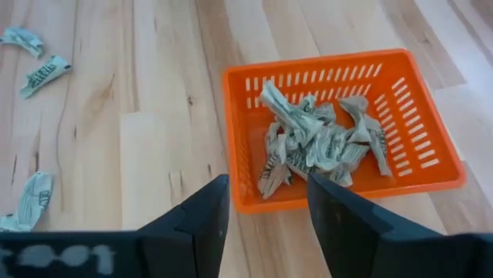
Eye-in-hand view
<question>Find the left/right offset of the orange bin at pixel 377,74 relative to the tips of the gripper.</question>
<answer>0.103 m right</answer>
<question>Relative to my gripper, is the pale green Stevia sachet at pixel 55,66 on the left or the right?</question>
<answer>left</answer>
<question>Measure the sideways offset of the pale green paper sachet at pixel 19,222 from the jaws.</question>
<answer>0.199 m left</answer>
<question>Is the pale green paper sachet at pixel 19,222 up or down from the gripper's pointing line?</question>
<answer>down</answer>
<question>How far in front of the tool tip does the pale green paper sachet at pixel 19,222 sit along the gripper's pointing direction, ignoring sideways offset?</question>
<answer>about 0.072 m</answer>
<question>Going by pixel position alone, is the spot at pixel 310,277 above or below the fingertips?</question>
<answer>below</answer>
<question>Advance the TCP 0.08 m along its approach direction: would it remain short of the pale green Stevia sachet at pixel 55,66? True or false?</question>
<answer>true</answer>
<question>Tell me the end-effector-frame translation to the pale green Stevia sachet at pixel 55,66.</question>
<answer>0.217 m left / 0.040 m up / 0.178 m forward</answer>
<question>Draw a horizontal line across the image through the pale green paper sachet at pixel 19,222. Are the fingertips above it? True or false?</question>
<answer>true</answer>
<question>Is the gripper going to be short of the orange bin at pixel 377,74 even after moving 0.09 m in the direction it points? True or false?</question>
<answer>true</answer>
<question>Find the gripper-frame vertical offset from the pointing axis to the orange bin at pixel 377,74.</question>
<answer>0.036 m up</answer>
